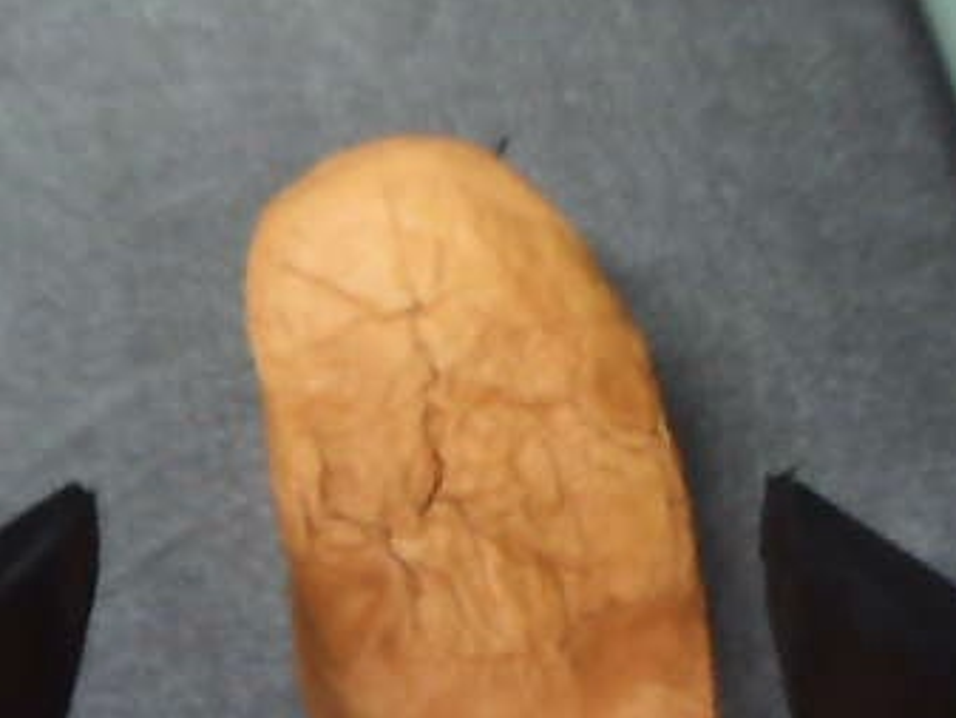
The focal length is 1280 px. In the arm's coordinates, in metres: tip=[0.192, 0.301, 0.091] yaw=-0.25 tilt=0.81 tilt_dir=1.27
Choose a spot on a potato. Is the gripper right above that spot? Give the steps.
Potato: pixel (469, 503)
Spot straight below the gripper: (426, 560)
Offset right in the image ~ 0.005 m
Offset up in the image ~ 0.006 m
Image right, in the arm's axes = (cos(yaw), sin(yaw)) = (cos(-0.25), sin(-0.25)) = (0.969, -0.247)
Image up, in the arm's axes = (-sin(yaw), cos(yaw)) = (0.247, 0.969)
Move = offset right * image right + offset up * image up = 0.005 * (0.969, -0.247) + 0.006 * (0.247, 0.969) = (0.006, 0.005) m
New position = tip + move = (0.192, 0.301) + (0.006, 0.005) = (0.198, 0.306) m
Length of the move = sqrt(0.006**2 + 0.005**2) = 0.008 m
Lined up (within 0.02 m)? 0.008 < 0.02, so yes
